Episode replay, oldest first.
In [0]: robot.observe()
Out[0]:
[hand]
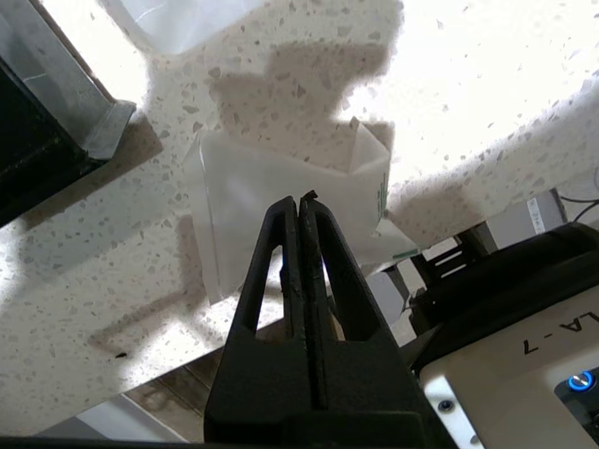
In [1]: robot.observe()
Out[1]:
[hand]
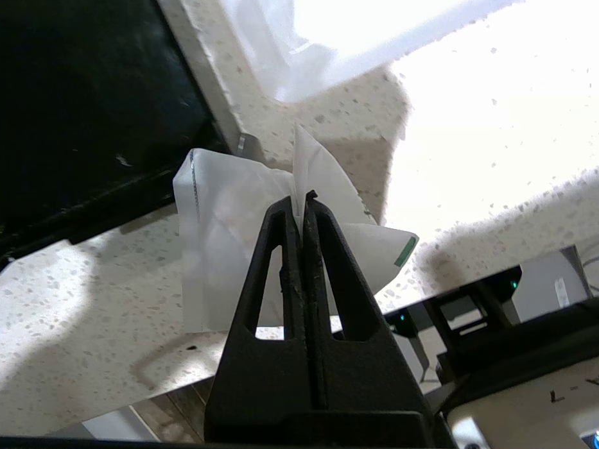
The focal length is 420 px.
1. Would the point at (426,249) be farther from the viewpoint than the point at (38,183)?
yes
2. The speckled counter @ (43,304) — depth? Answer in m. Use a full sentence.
The distance between the lens and the speckled counter @ (43,304) is 0.238 metres.
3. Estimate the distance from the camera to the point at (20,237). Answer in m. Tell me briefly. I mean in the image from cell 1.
The point at (20,237) is at a depth of 0.207 metres.
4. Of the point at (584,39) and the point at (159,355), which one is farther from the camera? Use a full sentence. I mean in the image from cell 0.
Between the point at (584,39) and the point at (159,355), the one that lies farther from the camera is the point at (159,355).
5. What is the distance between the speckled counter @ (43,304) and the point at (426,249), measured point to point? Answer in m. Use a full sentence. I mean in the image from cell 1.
In the real scene, the speckled counter @ (43,304) and the point at (426,249) are separated by 0.227 metres, point to point.
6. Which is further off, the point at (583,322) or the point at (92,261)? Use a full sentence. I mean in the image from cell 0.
Seen from the camera, of the point at (583,322) and the point at (92,261) the further one is the point at (583,322).
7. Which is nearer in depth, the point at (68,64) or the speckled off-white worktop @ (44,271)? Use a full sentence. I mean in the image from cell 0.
Between the point at (68,64) and the speckled off-white worktop @ (44,271), the one closer to the camera is the point at (68,64).
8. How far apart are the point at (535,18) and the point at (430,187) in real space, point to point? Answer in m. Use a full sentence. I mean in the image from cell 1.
The point at (535,18) and the point at (430,187) are 0.085 metres apart.
